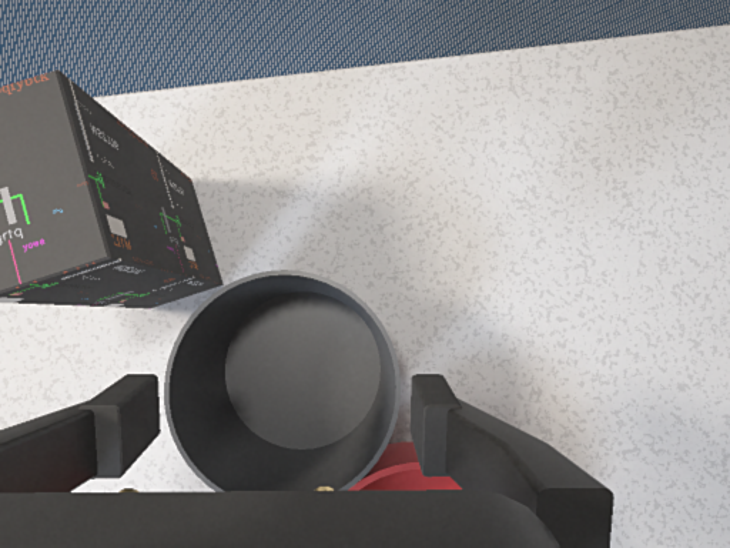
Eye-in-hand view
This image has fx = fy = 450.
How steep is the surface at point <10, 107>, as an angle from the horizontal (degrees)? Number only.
0

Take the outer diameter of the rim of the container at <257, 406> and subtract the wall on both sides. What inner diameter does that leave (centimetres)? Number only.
9.4

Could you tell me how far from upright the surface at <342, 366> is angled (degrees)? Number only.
90

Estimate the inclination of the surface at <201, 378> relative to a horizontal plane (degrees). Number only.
87

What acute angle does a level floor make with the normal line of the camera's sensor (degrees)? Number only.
84

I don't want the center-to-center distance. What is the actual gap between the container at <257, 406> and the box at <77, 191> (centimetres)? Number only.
1.8

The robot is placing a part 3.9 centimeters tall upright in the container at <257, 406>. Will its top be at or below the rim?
yes

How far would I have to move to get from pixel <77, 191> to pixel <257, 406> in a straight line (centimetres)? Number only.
15.0

